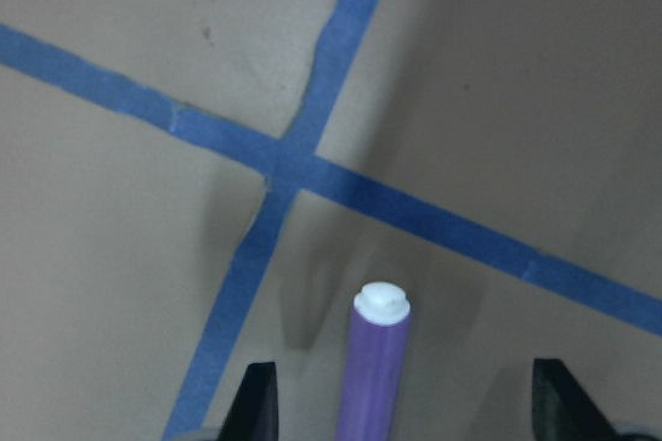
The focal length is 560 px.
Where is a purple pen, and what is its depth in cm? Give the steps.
Position in the image: (378, 332)
Opposite edges: (344, 375), (399, 382)
Span in pixels = √((399 - 344)² + (382 - 375)²) = 55 px
Real span ≈ 1.5 cm
Depth = focal length · real span / span in pixels = 560 · 1.5 / 55 = 15.3 cm
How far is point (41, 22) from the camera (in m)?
0.138
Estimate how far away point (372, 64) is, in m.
0.138
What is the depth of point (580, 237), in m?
0.150
